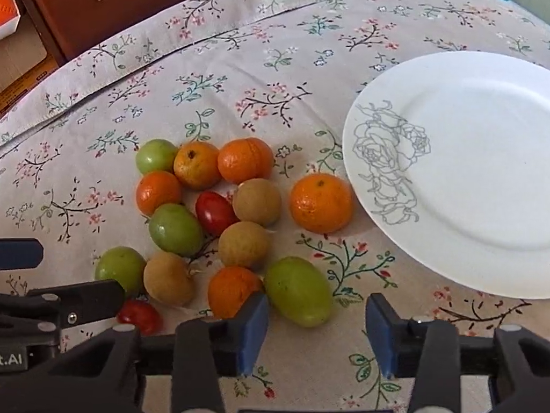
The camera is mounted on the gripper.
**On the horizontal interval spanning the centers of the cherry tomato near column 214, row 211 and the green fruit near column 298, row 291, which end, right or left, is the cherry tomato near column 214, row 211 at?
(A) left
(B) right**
(A) left

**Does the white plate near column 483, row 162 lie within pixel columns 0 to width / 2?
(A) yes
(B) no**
(B) no

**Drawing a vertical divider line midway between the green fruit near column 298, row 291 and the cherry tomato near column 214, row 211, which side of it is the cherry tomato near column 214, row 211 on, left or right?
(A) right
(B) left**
(B) left

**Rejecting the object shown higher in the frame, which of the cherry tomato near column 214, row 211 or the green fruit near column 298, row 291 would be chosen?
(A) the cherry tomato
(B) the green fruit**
(B) the green fruit

